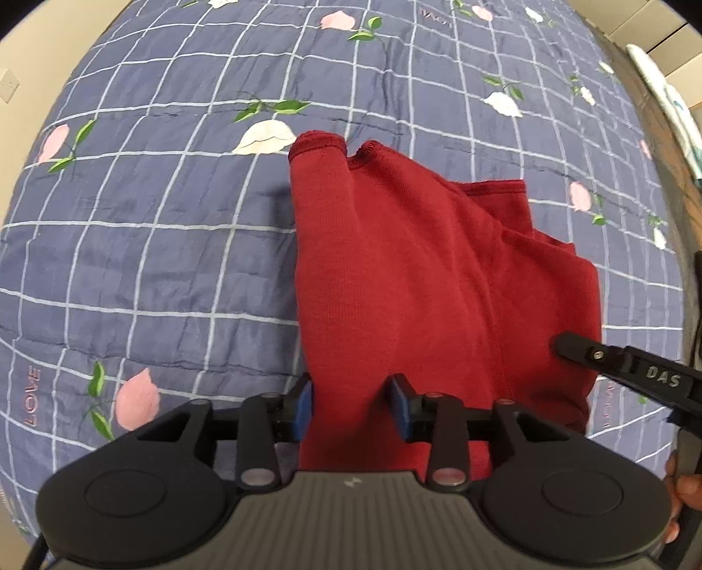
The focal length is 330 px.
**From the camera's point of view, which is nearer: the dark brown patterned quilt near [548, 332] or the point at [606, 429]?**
not visible

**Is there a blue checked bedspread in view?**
yes

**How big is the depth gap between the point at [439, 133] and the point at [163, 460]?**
about 0.225m

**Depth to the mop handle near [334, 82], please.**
not in view

